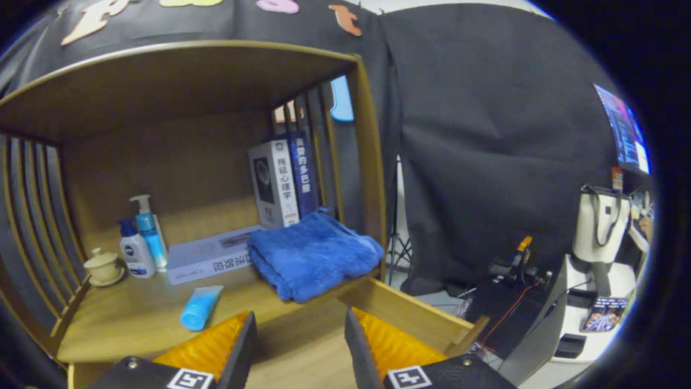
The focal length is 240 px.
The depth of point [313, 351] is 29.3 centimetres.
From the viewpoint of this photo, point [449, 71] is 88.7 centimetres away.
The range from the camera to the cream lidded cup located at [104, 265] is 26.3 centimetres.
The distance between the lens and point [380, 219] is 35.2 centimetres.
